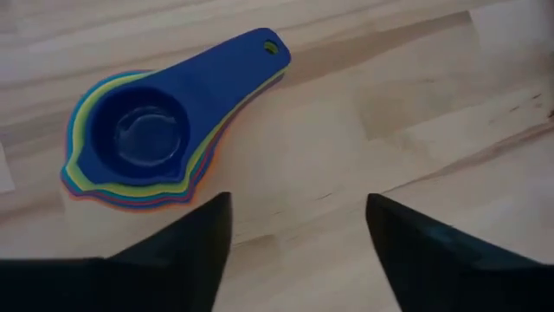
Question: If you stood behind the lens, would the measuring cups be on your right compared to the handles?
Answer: No.

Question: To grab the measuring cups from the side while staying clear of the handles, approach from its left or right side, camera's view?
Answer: Left.

